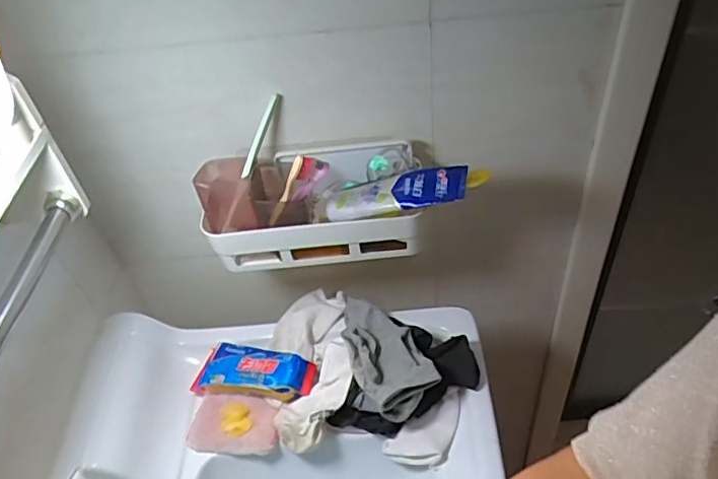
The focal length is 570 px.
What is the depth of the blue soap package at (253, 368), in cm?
71.3
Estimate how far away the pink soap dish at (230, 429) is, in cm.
70.3
